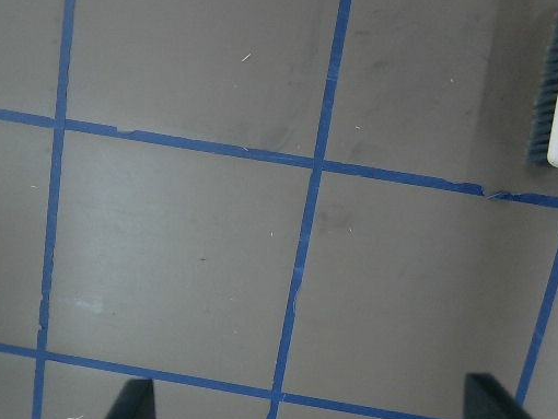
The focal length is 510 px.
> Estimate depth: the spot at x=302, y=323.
50.3 cm.
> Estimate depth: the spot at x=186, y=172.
47.8 cm.
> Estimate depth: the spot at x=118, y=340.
51.7 cm.
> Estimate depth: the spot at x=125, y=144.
47.5 cm.
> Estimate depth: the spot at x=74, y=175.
48.4 cm.
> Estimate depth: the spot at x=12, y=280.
50.9 cm.
